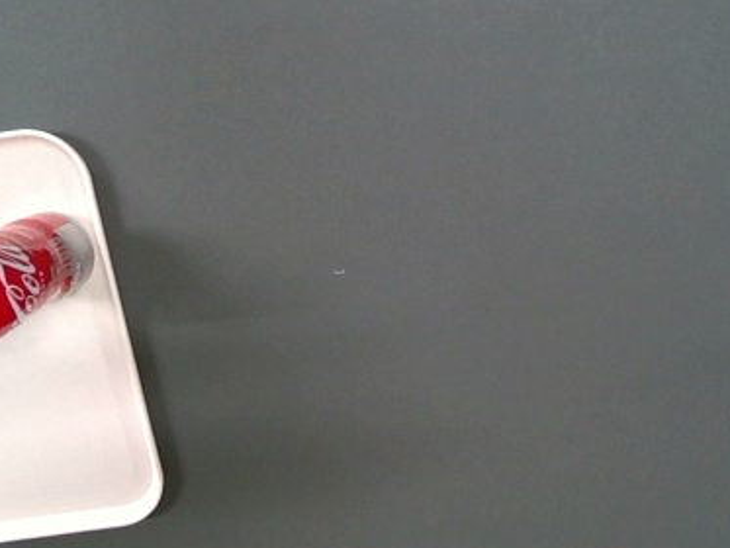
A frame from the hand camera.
I want to know how far the spot at pixel (159, 398) is from the camera. Report lengths in inches. Round it. Spell it out.
Twenty inches
Distance from the spot at pixel (623, 431) to the spot at pixel (721, 347), in inches? Round it. Spell it out.
Three inches
How far is the spot at pixel (32, 507) from me, looking through this camera, in inches? Round it. Spell it out.
Twenty inches
